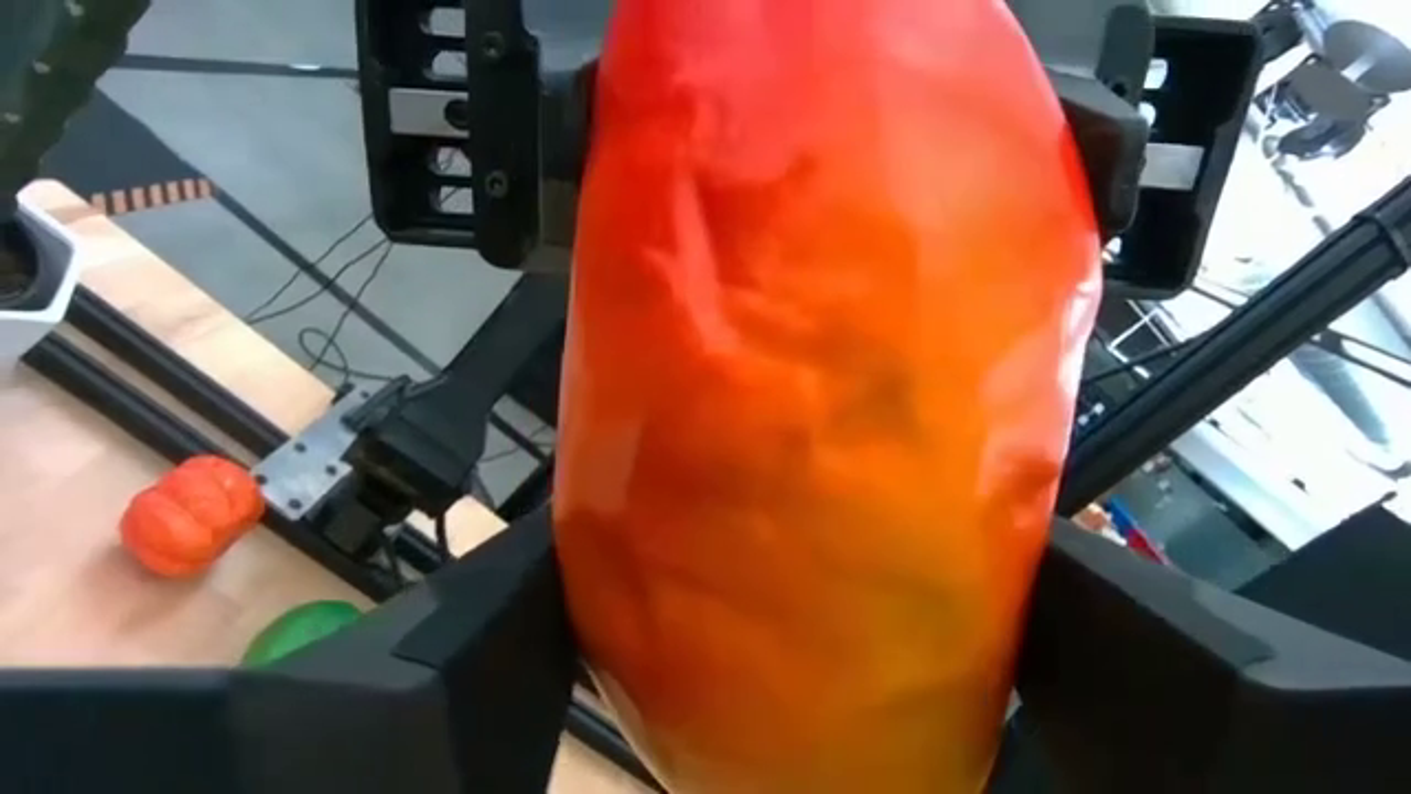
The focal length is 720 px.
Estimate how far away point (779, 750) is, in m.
0.08
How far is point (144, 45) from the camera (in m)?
2.41
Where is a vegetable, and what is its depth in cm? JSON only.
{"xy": [188, 517], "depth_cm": 43.3}
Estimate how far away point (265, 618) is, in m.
0.49
